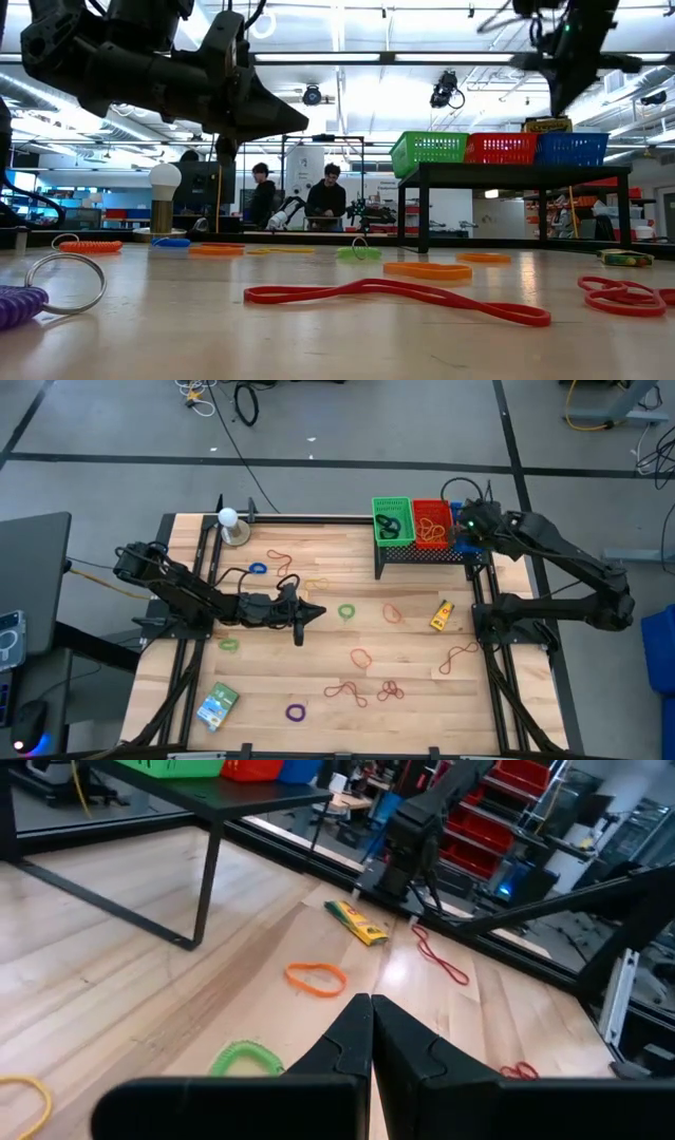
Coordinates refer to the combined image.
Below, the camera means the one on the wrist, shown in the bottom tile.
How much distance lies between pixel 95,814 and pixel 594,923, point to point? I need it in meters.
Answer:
about 4.67m
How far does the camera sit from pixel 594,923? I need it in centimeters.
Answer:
about 364cm
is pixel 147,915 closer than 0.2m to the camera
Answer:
no
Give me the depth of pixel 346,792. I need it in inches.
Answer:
about 79in
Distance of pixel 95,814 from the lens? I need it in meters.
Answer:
about 2.35m
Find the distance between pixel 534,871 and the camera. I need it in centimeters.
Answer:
about 347cm
